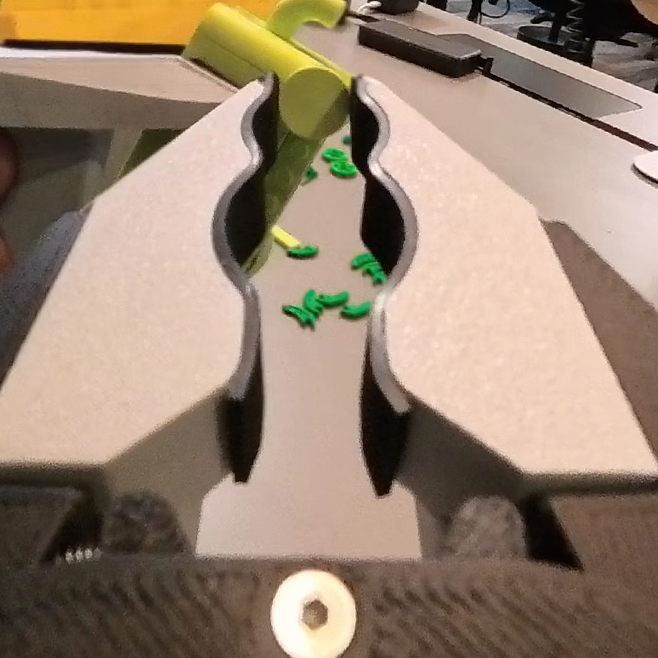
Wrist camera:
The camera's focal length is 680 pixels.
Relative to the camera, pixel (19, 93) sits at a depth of 144 mm.
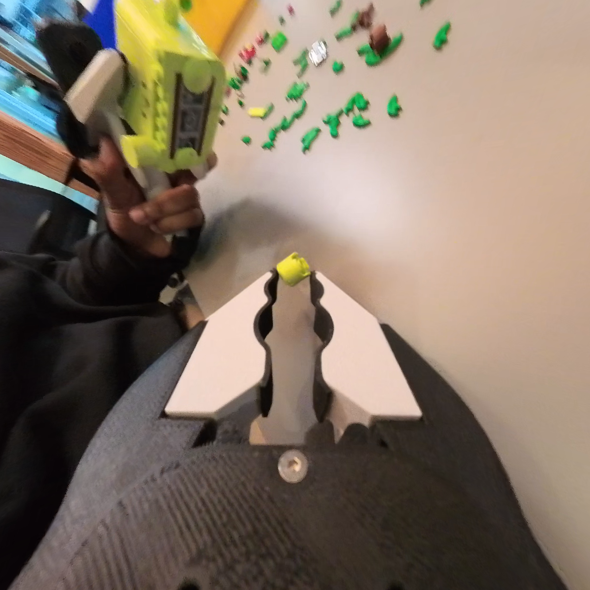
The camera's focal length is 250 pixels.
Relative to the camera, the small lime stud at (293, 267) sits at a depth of 134 mm.
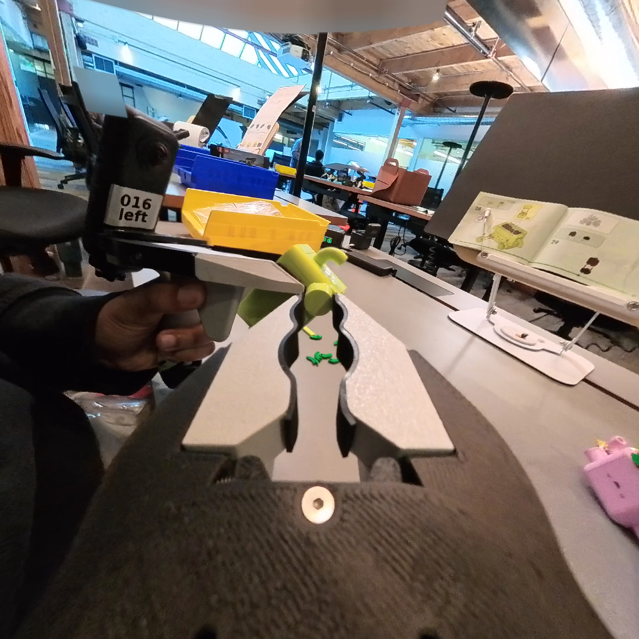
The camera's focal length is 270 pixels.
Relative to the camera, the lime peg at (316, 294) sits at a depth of 141 mm.
